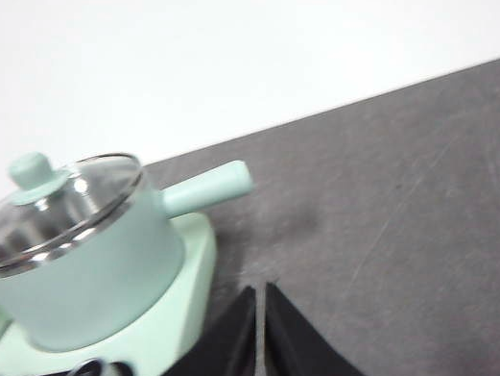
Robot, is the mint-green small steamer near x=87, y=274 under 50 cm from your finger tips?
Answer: Yes.
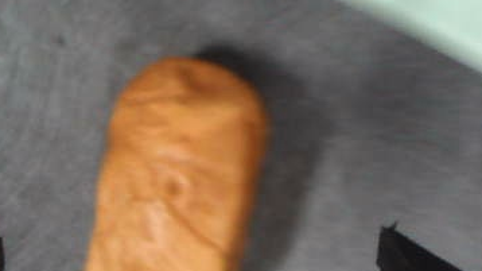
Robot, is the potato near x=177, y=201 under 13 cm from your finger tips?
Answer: Yes.
